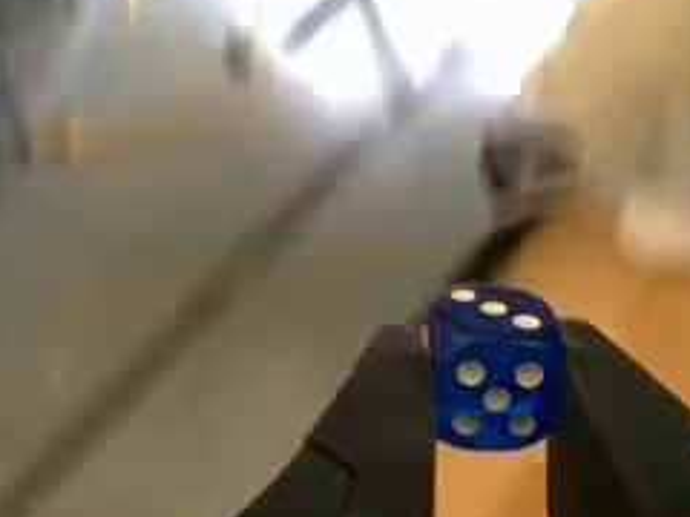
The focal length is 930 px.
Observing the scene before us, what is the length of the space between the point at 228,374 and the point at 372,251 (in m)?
0.450

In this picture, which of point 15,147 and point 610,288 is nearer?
point 610,288

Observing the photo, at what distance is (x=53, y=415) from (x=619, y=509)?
218.4cm

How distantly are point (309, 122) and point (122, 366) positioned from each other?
95.4cm

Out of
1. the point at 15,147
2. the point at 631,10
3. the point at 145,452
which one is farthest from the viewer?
the point at 15,147

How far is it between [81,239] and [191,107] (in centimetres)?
64.2

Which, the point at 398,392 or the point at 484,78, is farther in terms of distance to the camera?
the point at 484,78

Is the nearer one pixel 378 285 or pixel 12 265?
pixel 378 285

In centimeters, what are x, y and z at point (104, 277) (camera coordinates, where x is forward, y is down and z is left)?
(245.9, 4.6, 62.7)

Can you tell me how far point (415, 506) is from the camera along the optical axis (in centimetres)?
6.6

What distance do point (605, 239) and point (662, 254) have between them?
0.053 meters

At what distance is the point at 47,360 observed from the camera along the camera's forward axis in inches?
89.24

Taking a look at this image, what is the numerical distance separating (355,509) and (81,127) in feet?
10.697

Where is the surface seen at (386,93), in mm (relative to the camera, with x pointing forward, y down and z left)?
(2736, -491, -125)

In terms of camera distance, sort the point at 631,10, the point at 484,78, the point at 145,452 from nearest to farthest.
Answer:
the point at 631,10 < the point at 145,452 < the point at 484,78

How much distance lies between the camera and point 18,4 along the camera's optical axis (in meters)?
4.202

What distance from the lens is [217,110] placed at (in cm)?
296.1

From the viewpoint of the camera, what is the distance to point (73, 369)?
2.213m

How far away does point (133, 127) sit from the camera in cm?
304.7

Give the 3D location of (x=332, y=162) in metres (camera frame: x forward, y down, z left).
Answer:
(2.546, -0.266, 0.034)

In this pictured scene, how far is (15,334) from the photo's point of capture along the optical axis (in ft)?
7.831

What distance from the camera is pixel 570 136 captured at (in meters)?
0.669

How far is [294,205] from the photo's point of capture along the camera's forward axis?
8.075 feet
